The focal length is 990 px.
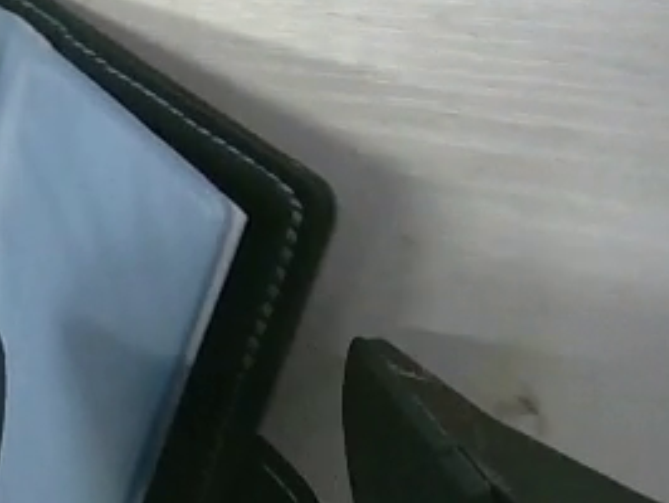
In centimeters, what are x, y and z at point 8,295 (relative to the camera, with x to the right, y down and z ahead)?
(-5.6, 0.8, 16.4)

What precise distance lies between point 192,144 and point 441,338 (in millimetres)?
49

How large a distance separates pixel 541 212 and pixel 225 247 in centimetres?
4.6

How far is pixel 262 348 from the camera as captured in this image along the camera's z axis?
0.430 feet

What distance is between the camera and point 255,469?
0.145 metres

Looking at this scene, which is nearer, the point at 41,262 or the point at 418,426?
the point at 418,426

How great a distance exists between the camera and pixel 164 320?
0.446 ft

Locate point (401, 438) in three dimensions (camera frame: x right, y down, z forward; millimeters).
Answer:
(7, 21, 115)

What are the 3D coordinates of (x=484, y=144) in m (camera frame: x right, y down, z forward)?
(0.020, -0.015, 0.143)

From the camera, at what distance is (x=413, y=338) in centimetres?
15.5

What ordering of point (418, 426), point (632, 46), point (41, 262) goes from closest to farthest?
point (418, 426) → point (632, 46) → point (41, 262)

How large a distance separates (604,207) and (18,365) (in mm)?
96

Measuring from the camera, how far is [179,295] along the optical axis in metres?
0.133

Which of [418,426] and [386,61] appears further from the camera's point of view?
[386,61]

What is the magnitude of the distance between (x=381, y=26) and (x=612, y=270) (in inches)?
1.83

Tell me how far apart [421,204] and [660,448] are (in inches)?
1.87

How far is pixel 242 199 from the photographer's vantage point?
129 mm

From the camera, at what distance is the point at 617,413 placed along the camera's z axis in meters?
0.147

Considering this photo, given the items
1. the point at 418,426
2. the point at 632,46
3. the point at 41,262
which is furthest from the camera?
the point at 41,262

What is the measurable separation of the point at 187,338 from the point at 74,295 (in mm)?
27

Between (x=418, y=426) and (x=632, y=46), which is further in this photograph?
(x=632, y=46)

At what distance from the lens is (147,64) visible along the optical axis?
0.149 m

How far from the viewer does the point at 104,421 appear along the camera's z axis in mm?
148
